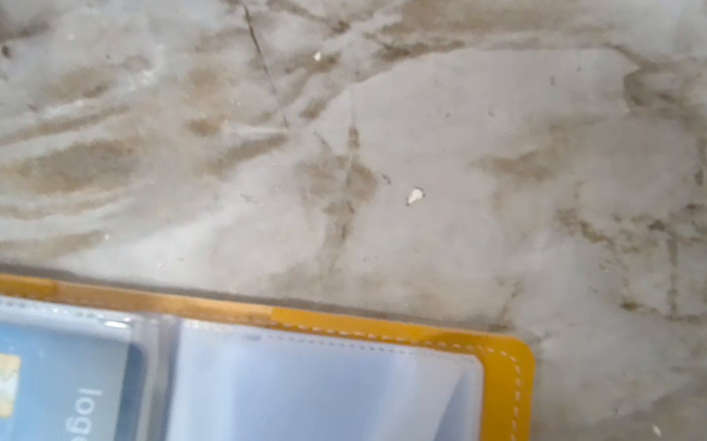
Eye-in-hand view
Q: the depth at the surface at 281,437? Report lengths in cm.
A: Its depth is about 9.8 cm.
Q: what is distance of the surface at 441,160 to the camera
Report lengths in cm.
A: The camera is 11.8 cm from the surface at 441,160.
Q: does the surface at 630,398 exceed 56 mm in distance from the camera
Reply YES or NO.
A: YES
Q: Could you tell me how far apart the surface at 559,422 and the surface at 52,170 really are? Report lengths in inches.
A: They're about 4.8 in apart.
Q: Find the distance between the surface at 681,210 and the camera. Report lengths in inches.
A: Its depth is about 4.7 in.
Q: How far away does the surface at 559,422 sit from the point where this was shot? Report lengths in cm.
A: Around 11.3 cm.
